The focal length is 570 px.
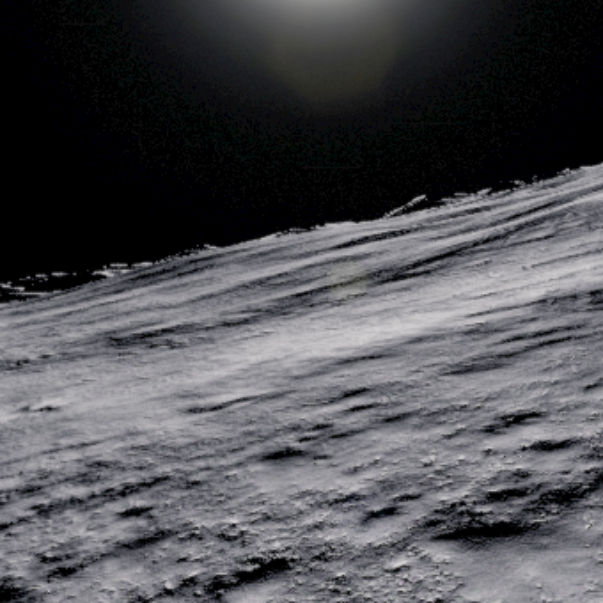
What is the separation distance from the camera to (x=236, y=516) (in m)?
6.98

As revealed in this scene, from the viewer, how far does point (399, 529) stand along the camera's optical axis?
5542mm

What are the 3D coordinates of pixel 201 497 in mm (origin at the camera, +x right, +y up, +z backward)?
(-1417, -2826, -7940)

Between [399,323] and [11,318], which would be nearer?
[399,323]

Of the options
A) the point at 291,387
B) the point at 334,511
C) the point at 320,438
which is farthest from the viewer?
the point at 291,387

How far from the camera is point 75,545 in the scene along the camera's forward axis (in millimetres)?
7537

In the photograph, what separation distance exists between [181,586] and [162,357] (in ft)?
59.6

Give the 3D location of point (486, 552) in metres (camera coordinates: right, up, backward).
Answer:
(1.67, -2.27, -4.72)

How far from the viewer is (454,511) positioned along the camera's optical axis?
18.3 ft

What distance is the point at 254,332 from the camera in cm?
2426

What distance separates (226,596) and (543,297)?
42.8 feet

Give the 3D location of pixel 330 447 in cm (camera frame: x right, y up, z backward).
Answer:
(46, -228, -848)

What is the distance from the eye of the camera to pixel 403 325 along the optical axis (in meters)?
17.2

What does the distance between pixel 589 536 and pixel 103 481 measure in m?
8.09

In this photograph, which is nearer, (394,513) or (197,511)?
(394,513)

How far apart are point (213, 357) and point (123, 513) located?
40.0 feet

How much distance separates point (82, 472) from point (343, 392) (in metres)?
5.19

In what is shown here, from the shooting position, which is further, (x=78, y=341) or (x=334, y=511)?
(x=78, y=341)

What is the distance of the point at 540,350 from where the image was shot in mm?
10615

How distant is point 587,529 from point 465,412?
12.4ft

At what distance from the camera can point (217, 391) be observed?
14.8 metres

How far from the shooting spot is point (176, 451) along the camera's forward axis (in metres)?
10.5

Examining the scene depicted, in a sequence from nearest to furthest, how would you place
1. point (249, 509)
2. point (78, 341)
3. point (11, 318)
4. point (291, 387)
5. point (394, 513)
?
point (394, 513)
point (249, 509)
point (291, 387)
point (78, 341)
point (11, 318)
